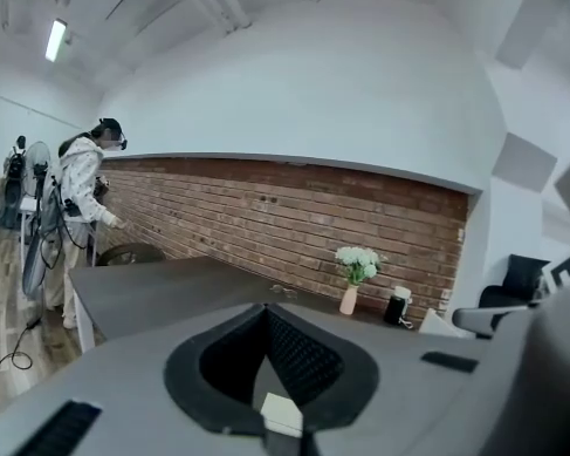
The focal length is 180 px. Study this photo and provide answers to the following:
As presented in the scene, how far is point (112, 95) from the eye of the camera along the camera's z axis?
1.76 meters

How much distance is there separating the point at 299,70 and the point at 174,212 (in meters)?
1.33

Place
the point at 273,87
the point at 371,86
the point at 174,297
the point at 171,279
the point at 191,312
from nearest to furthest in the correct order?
the point at 191,312, the point at 174,297, the point at 171,279, the point at 371,86, the point at 273,87

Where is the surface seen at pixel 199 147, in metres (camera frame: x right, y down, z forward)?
(-0.563, -0.540, 1.018)

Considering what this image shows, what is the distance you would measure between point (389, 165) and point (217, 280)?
3.056 feet

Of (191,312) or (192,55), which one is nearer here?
(191,312)

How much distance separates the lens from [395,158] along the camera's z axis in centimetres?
71.3

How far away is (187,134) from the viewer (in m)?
1.06

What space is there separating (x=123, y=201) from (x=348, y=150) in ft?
7.22

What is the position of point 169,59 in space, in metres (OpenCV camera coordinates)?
(-1.319, -2.004, 1.277)

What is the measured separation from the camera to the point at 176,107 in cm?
112.8

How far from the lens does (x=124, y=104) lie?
4.915ft

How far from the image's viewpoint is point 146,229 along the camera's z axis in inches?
51.50

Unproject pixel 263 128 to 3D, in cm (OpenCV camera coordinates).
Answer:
(-10.8, -55.7, 89.1)

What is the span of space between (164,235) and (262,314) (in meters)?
1.48

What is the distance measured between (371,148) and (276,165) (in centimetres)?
52.3

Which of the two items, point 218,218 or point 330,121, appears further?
point 218,218

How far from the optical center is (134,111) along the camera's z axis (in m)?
1.37

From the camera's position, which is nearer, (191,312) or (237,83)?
(191,312)

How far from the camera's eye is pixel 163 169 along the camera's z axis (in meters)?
1.29

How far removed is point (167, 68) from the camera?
49.37 inches

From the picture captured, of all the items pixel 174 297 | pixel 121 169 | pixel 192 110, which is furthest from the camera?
pixel 121 169

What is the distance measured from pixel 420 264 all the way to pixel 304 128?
896 mm
